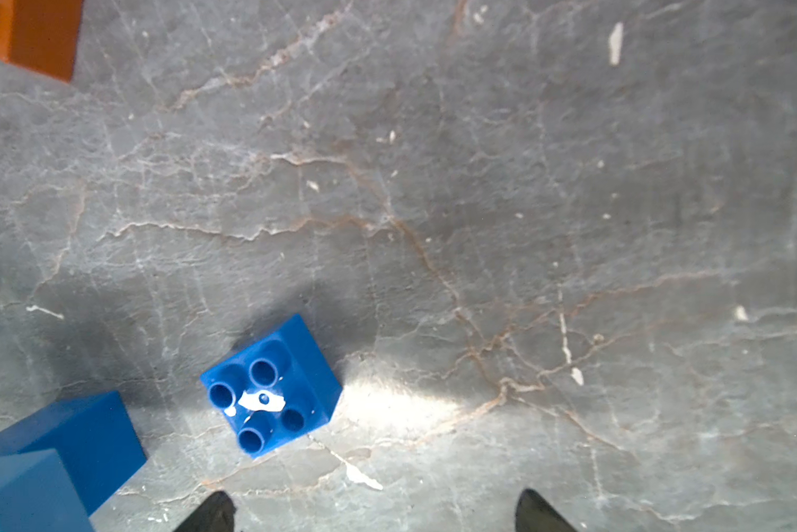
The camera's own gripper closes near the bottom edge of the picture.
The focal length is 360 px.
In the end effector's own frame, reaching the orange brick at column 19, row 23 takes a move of 4 inches left, 4 inches up and 2 inches forward.
